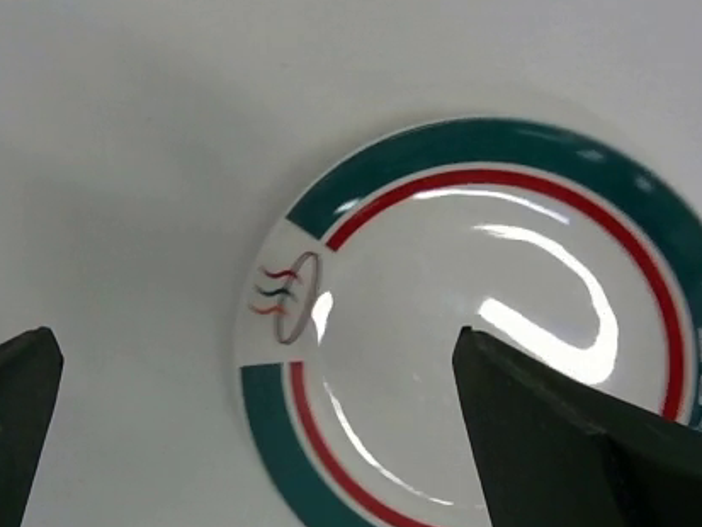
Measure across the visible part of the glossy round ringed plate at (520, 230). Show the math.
True size ≈ 19.8 cm
Edge pixels: (281, 492), (679, 197)
Size in pixels = √((679 - 281)² + (492 - 197)²) = 495 px
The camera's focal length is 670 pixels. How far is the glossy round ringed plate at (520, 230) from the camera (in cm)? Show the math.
Depth = focal length × true size / size in pixels = 670 × 19.8 / 495 = 26.8 cm
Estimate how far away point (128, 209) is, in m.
0.308
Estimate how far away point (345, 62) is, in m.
0.291
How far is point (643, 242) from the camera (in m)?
0.262
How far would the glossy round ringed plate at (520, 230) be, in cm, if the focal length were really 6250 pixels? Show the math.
Depth = focal length × true size / size in pixels = 6250 × 19.8 / 495 = 250.0 cm
